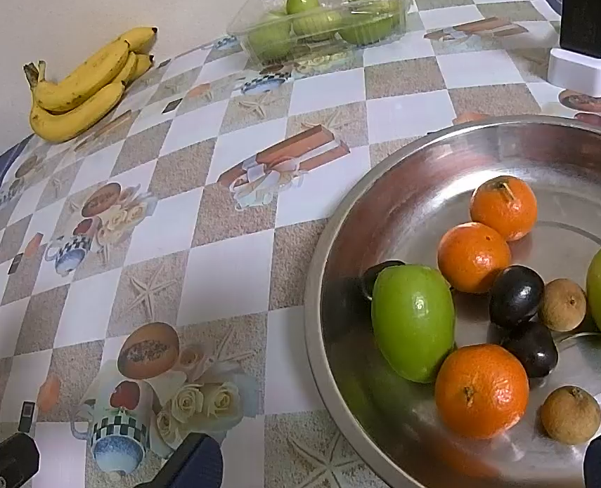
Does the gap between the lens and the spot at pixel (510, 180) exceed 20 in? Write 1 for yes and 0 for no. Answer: 0
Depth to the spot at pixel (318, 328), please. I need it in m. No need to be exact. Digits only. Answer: 0.19
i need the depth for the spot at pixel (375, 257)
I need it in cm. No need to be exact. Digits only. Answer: 23
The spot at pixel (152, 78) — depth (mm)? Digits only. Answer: 553
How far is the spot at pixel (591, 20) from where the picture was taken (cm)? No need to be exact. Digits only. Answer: 24
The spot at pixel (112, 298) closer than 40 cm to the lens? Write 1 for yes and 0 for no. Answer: 1
